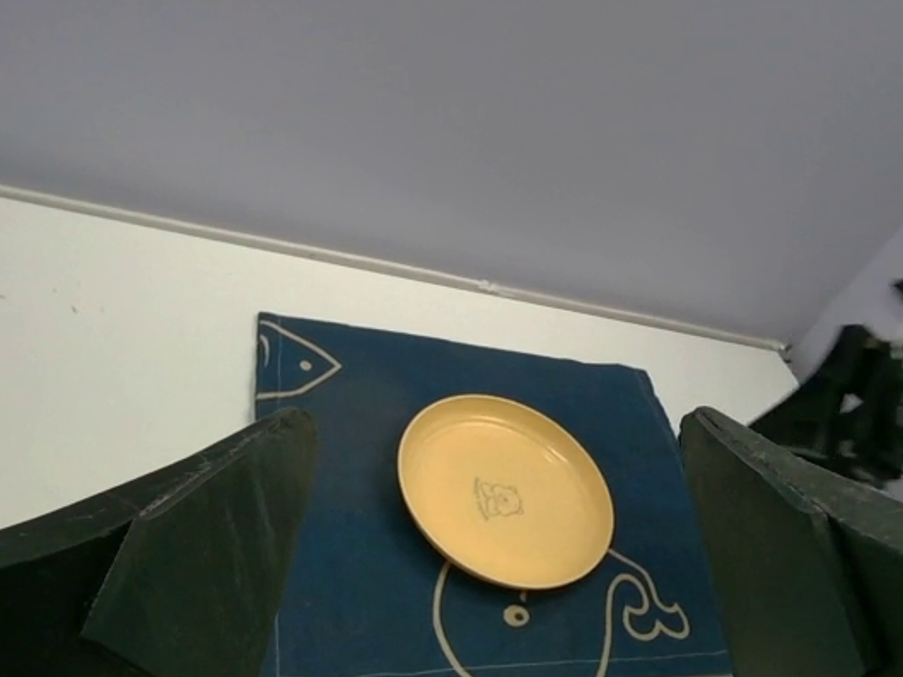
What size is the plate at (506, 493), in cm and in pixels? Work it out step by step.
Physical size ≈ 19.7 cm
Opposite edges: (423, 411), (586, 574)
Size in the image = √((586 − 423)² + (574 − 411)²) = 231 px
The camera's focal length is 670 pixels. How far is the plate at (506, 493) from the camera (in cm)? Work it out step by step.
Distance from the camera = focal length × physical size / size in the image = 670 × 19.7 / 231 = 57.1 cm
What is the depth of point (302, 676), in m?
0.411
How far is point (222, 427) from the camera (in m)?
0.521
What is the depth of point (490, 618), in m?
0.495
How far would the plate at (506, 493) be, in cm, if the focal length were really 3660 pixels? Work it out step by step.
Distance from the camera = focal length × physical size / size in the image = 3660 × 19.7 / 231 = 312.1 cm
